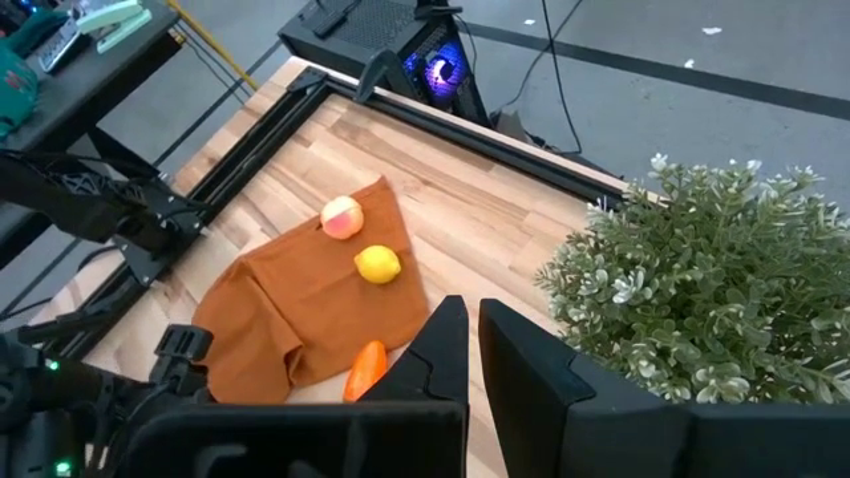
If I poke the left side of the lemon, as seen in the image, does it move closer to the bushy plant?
yes
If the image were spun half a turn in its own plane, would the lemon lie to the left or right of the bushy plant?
right
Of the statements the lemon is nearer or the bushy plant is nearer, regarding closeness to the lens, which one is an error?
the lemon is nearer
